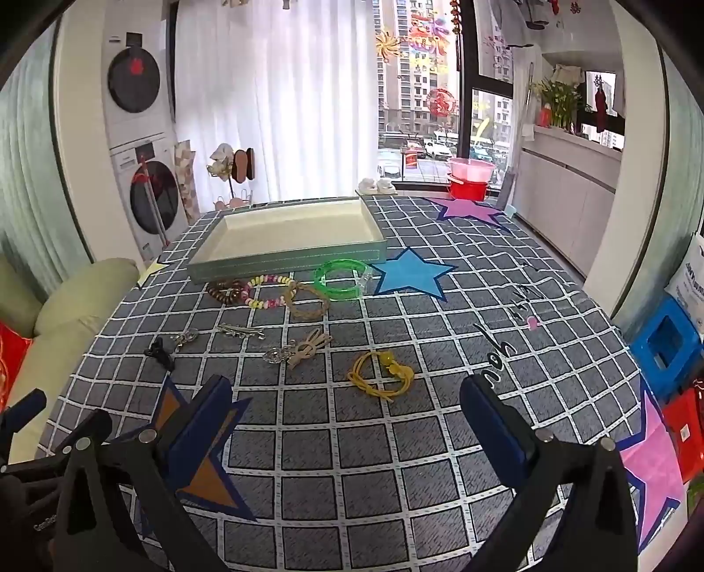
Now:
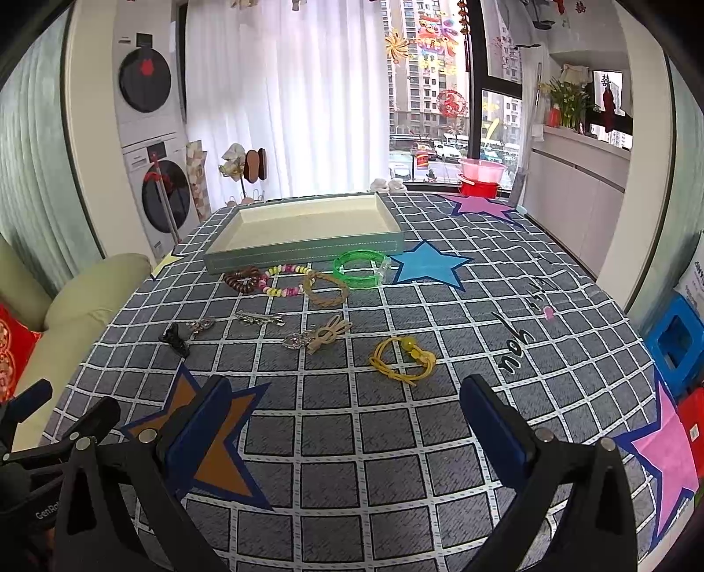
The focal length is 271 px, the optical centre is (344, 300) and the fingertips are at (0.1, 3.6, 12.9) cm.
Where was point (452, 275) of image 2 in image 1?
[435, 285]
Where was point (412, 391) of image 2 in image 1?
[389, 407]
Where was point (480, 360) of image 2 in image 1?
[459, 374]
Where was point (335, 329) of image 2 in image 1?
[315, 343]
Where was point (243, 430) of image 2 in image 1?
[227, 444]
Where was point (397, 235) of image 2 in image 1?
[379, 244]
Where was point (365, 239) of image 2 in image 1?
[348, 248]
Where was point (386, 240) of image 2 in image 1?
[368, 248]
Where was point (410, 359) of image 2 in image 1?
[389, 374]
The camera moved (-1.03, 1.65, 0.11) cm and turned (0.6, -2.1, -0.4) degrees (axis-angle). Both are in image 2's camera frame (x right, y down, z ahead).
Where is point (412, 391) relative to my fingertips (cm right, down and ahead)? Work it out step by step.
In image 1: (389, 407)
Lens distortion: too large to triangulate
Depth by eye ≈ 20.4 cm
Right of the camera ≈ 5.4 cm
Down from the camera ≈ 7.3 cm
From the fingertips = (right, down, depth) - fingertips = (5.4, 7.3, 20.4) - (0.1, 3.6, 12.9) = (5.3, 3.7, 7.5) cm
Between the fingers? no
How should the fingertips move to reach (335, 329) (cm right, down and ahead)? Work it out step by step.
In image 1: (315, 343)
Lens distortion: small
Without the rotation = (315, 343) rotated by (-0.6, 2.1, 0.4) degrees = (325, 346)
Shift in y = 346 - 329 = 17 px
Pixels from centre = 346 - 300 = 46 px
Depth = (focal length · move down - pixels from centre · move ahead) / shift = (271 · 1.65 - 46 · 0.11) / 17 = (447.15 - 5.06) / 17 = 442.09 / 17 = 26.0 cm
Right of the camera = (x - centre x) · depth / focal length = (335 - 344) · 26.0 / 271 = -0.9 cm
Down from the camera = (y - centre y) · depth / focal length = (329 - 300) · 26.0 / 271 = 2.8 cm
From the fingertips = (right, down, depth) - fingertips = (-0.9, 2.8, 26.0) - (0.1, 3.6, 12.9) = (-1.0, -0.8, 13.1) cm
Between the fingers? no
